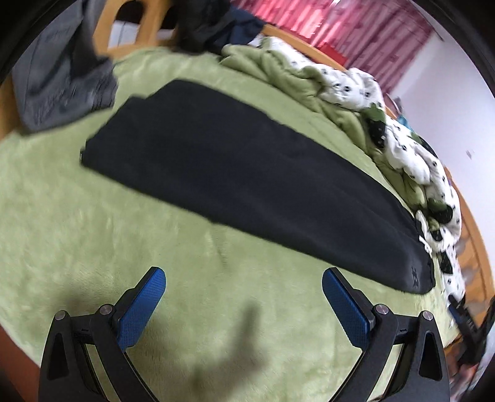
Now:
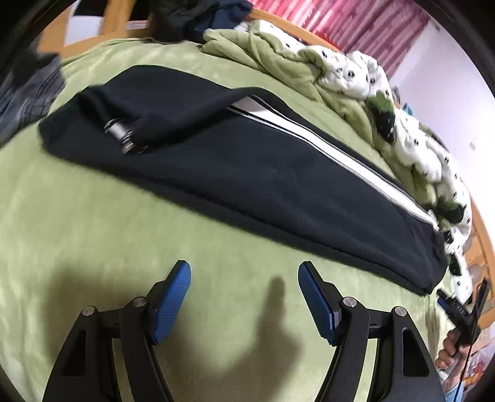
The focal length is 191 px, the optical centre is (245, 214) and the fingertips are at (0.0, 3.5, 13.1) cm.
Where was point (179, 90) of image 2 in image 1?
[210, 108]
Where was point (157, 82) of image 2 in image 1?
[193, 98]
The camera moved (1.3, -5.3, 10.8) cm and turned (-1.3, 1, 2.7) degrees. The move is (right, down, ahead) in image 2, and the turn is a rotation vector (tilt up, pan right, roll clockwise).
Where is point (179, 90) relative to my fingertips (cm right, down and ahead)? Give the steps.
In image 1: (210, 108)
Lens distortion: too large to triangulate
Depth by eye ≈ 20.5 cm
Right of the camera ≈ -8.8 cm
Down from the camera ≈ -16.8 cm
From the fingertips = (right, down, depth) − fingertips = (-8.8, -16.8, 20.5) − (0.0, 3.5, 13.1) = (-8.8, -20.3, 7.4) cm
Would the fingertips close on that exact spot? no
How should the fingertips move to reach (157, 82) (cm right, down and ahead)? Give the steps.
In image 1: (193, 98)
Lens distortion: too large to triangulate
Depth by eye ≈ 20.0 cm
Right of the camera ≈ -12.4 cm
Down from the camera ≈ -18.8 cm
From the fingertips = (right, down, depth) − fingertips = (-12.4, -18.8, 20.0) − (0.0, 3.5, 13.1) = (-12.4, -22.3, 6.9) cm
Would the fingertips close on that exact spot? no
